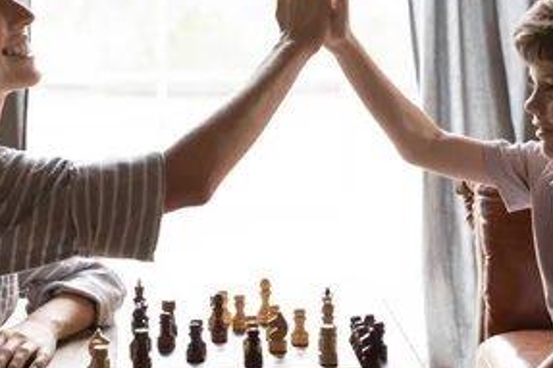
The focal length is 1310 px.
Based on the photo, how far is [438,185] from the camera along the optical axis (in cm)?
350

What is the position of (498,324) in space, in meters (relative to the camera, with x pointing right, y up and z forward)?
(0.45, -0.29, 2.68)

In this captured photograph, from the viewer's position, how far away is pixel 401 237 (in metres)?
3.75

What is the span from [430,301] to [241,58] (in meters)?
0.86

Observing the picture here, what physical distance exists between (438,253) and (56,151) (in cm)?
109

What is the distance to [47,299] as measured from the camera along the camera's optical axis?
1.91 metres

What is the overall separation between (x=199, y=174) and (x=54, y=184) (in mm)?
184

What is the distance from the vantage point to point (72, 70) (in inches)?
143

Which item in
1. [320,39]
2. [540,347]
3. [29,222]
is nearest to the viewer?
[29,222]

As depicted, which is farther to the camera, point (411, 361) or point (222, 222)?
point (222, 222)

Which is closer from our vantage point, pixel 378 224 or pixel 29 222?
pixel 29 222

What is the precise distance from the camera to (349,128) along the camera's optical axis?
12.2ft

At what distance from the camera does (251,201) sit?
12.2 ft

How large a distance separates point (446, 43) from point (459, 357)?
0.86m

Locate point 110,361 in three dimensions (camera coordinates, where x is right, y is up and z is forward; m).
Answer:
(-0.21, -0.22, 1.66)

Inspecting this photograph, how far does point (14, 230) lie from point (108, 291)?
354 mm

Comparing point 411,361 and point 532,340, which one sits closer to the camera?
point 411,361

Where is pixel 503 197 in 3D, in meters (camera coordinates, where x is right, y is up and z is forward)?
(0.41, -0.02, 2.34)

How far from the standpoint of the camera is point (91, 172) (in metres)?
1.60

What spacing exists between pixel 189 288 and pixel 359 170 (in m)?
1.60

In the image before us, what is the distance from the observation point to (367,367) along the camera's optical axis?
1638 mm

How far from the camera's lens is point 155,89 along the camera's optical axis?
12.0ft

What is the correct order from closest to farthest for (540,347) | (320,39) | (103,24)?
(320,39)
(540,347)
(103,24)
